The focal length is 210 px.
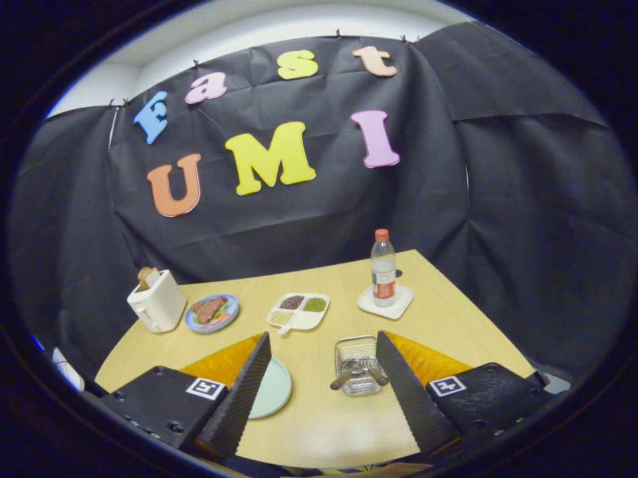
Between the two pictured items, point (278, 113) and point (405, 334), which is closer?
point (405, 334)

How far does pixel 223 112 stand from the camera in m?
0.74

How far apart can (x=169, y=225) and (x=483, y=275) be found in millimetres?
1571

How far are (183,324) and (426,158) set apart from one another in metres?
1.22

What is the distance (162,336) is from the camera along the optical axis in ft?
1.55

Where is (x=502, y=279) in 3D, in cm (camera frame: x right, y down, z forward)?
(83.4, 20.8, 68.7)

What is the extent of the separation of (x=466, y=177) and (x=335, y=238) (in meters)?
0.72

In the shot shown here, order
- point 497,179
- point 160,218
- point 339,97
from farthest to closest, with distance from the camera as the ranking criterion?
1. point 160,218
2. point 339,97
3. point 497,179

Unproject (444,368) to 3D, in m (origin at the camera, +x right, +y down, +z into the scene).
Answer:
(0.063, 0.075, 0.074)

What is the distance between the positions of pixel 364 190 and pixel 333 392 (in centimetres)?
84.9

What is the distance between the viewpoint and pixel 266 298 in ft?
2.17

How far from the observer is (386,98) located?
28.83 inches

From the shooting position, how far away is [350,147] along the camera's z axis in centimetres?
83.9

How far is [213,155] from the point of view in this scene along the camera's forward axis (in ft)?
2.66

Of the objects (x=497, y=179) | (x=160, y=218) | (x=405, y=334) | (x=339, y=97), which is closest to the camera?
(x=405, y=334)

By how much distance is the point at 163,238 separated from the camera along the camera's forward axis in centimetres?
86.7

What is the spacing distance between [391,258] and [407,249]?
578mm

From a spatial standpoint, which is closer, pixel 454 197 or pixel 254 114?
pixel 254 114

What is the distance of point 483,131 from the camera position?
57.1 cm

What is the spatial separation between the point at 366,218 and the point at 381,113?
0.57 metres

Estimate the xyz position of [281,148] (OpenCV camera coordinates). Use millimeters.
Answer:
(-165, -449, 838)

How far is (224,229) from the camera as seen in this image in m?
0.91
